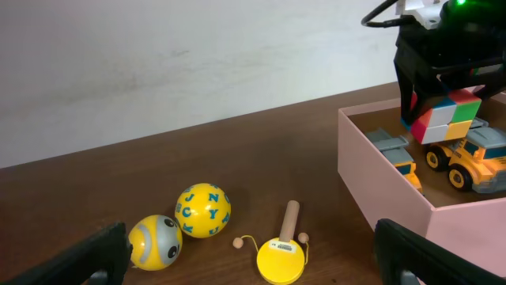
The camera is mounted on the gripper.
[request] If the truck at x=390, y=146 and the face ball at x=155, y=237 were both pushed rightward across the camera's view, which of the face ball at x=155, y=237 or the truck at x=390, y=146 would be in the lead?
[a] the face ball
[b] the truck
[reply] [b] the truck
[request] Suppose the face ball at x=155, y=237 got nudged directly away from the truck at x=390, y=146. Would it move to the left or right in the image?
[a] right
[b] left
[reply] [b] left
